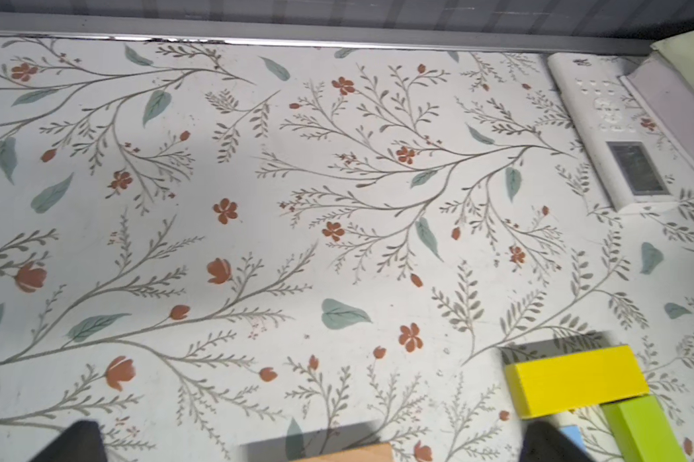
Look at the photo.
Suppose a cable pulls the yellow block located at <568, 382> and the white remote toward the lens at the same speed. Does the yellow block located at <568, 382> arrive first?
yes
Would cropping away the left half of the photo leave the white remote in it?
yes
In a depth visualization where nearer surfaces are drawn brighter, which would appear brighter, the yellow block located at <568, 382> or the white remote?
the yellow block
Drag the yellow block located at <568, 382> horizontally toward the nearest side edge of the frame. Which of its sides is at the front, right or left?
right
